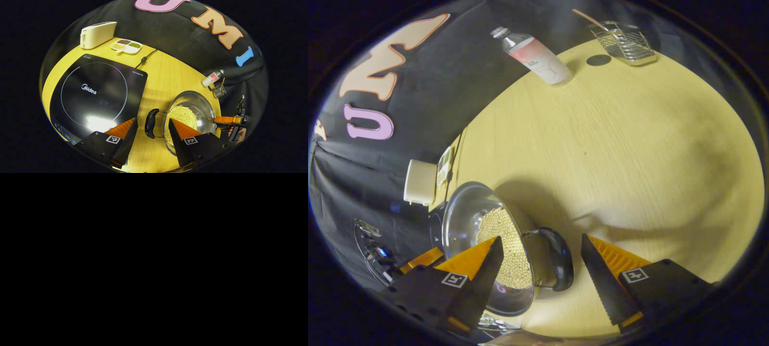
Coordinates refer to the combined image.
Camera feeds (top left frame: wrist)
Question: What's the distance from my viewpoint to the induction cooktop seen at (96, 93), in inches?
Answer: 5.4 in

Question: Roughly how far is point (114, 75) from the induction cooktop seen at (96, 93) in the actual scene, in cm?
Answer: 7.4 cm

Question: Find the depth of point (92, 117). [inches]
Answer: 4.1 in

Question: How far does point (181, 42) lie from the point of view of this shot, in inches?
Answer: 14.0 in

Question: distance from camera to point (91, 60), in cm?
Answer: 16.6 cm

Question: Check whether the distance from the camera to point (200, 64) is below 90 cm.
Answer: yep

